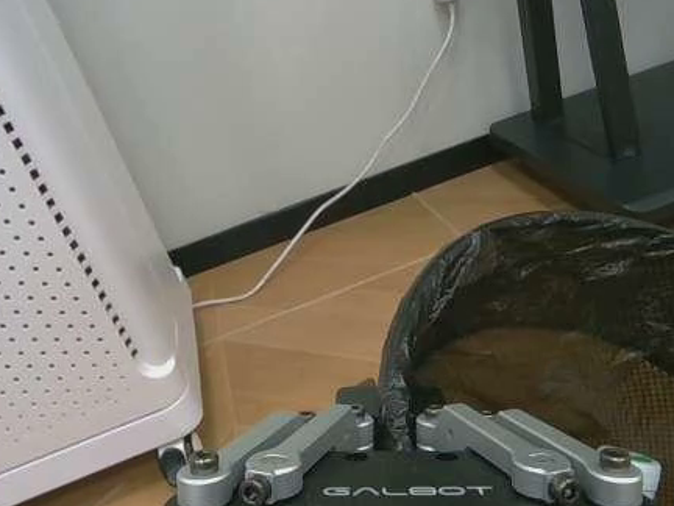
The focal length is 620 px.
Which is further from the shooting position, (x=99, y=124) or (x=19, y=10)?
(x=99, y=124)

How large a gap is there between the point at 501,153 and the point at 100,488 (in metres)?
0.865

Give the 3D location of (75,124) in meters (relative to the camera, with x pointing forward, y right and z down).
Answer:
(0.592, -0.249, -0.123)

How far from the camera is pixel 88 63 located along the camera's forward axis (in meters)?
0.932

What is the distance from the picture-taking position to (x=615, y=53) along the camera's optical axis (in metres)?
0.809

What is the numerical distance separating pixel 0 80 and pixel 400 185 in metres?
0.751

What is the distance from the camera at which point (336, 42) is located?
3.311ft

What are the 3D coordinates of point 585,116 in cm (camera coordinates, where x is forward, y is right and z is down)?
(101.3, 41.6, -22.8)

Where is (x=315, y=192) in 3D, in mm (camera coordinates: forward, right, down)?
(1112, -38, -108)

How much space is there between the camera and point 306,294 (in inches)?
37.26

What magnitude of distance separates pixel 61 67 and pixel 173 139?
1.236ft

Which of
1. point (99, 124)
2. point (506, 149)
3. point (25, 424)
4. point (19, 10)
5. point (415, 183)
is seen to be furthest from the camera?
point (415, 183)

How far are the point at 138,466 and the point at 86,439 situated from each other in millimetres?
113

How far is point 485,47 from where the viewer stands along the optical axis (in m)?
1.074

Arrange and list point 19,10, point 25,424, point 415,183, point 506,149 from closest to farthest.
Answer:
1. point 19,10
2. point 25,424
3. point 506,149
4. point 415,183

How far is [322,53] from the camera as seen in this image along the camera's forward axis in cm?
101.1

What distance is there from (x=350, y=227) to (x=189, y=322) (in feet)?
1.259

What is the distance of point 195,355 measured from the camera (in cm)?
76.3

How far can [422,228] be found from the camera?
1030 millimetres

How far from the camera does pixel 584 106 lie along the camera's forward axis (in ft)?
3.437

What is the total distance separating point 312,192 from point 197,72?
283mm

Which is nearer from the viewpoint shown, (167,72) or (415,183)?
(167,72)

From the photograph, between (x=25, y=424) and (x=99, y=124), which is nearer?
(x=25, y=424)
